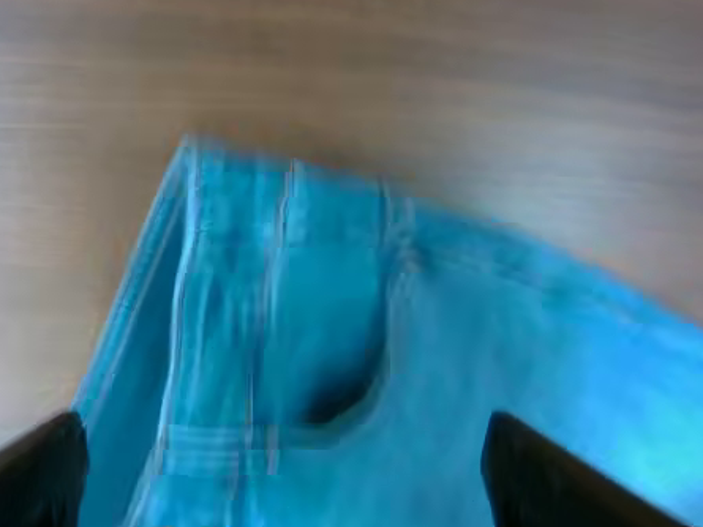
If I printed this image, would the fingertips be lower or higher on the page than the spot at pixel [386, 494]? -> Higher
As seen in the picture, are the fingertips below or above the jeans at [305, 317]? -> Below
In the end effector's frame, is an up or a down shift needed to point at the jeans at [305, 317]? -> Down
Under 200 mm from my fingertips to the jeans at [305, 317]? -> Yes
